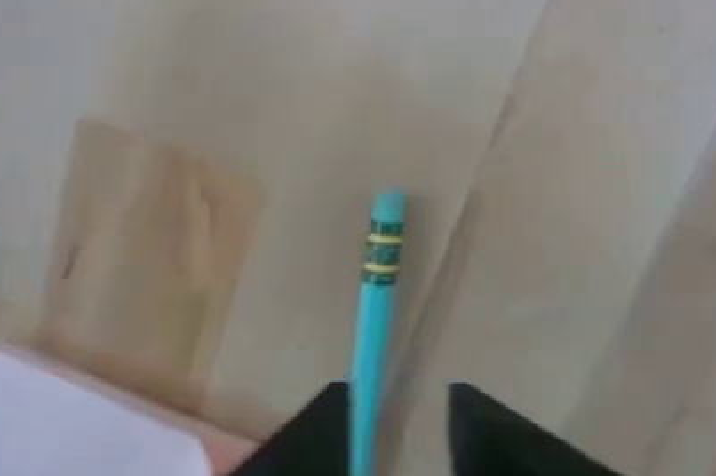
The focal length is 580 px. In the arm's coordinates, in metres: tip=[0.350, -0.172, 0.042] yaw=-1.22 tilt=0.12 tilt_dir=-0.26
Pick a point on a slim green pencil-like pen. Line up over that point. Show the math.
Slim green pencil-like pen: at (388, 212)
Where the gripper would land: (376, 341)
Error right in the image ≈ 0.003 m
Error up in the image ≈ 0.033 m
Image right, in the arm's axes = (cos(yaw), sin(yaw)) = (cos(-1.22), sin(-1.22)) = (0.344, -0.939)
Image up, in the arm's axes = (-sin(yaw), cos(yaw)) = (0.939, 0.344)
Move = error right × image right + error up × image up = 0.003 × (0.344, -0.939) + 0.033 × (0.939, 0.344) = (0.032, 0.009) m
New position = tip + move = (0.350, -0.172) + (0.032, 0.009) = (0.382, -0.163) m
Distance to move = √(0.032² + 0.009²) = 0.033 m
Lined up to begin with (within 0.02 m)? 0.033 ≥ 0.02, so no
